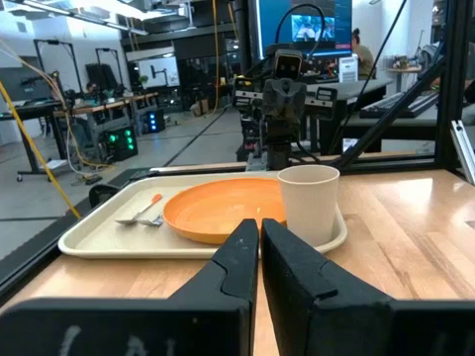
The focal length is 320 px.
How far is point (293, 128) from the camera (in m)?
0.716
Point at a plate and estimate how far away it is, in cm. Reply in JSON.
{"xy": [207, 211], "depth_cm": 60.9}
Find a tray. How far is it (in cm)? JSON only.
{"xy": [97, 238], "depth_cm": 56.1}
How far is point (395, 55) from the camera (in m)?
4.602
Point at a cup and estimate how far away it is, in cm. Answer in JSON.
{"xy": [317, 207], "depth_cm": 41.6}
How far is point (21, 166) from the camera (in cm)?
502.8
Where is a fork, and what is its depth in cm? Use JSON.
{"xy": [156, 223], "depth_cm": 57.6}
